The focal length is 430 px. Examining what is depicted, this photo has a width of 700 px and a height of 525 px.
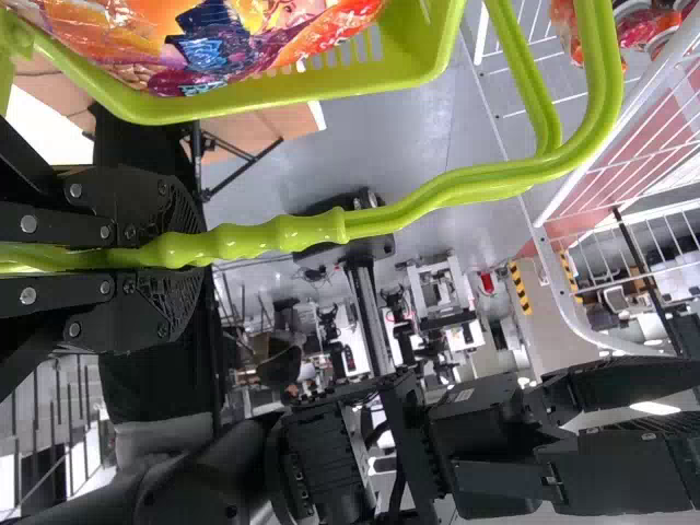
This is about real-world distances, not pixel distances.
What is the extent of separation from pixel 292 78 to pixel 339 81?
0.118 feet

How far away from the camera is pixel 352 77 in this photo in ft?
1.07

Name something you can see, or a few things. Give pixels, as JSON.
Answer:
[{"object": "basket handle", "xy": [284, 233]}]

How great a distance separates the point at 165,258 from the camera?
145 millimetres

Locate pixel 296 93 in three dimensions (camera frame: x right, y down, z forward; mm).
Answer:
(-40, -126, 328)

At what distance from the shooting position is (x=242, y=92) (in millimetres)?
324

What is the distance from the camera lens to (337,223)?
16.6 cm

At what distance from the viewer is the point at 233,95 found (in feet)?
1.06

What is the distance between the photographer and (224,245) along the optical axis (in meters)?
0.15

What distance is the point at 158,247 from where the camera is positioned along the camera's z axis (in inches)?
5.67

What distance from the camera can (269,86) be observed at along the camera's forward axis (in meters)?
0.33

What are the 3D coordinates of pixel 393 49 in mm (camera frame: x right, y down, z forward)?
(33, -159, 326)
